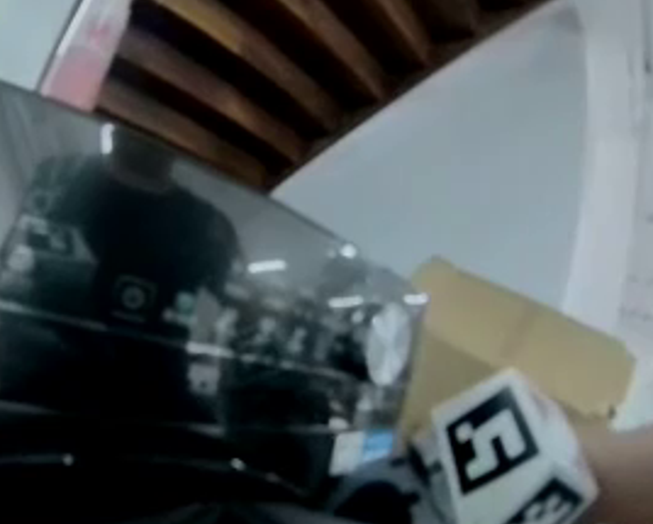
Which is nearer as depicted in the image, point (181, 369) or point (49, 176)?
point (49, 176)

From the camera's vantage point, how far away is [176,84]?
1.46m

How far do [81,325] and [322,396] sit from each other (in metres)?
0.17

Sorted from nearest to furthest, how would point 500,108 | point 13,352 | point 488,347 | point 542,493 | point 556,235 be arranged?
1. point 13,352
2. point 542,493
3. point 488,347
4. point 556,235
5. point 500,108

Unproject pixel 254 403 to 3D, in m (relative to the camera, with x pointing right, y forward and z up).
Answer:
(-0.040, 0.203, -0.084)

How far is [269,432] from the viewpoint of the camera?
21.5 cm

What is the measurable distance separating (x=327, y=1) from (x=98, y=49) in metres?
1.53

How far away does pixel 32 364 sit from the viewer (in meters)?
0.12

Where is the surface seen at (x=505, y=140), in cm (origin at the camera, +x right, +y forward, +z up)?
(77.0, 157.4, 52.2)

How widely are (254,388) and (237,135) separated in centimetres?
192.3

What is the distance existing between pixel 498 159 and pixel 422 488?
1613mm

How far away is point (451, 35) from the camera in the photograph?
5.534 ft

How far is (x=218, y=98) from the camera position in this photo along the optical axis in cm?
162.0

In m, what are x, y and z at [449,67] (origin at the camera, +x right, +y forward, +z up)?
(0.622, 1.767, 0.942)

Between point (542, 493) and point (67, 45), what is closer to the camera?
point (542, 493)

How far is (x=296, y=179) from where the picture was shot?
85.74 inches

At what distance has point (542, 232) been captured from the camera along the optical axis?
1418 mm

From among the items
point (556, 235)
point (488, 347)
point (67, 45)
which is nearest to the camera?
point (67, 45)

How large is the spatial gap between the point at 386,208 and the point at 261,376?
167.8cm

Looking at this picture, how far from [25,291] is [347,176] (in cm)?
193.9

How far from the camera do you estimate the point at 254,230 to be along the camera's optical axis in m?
0.20

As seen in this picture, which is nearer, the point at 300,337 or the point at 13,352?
the point at 13,352

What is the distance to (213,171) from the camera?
7.02 inches
